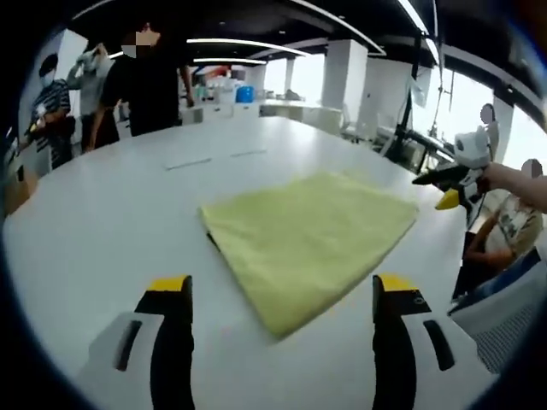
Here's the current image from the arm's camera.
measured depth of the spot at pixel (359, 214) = 0.30 m.
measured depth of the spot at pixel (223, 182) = 0.36 m.
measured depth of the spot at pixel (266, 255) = 0.22 m.
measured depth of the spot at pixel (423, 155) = 1.34 m.
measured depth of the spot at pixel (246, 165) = 0.44 m.
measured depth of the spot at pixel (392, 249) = 0.24 m.
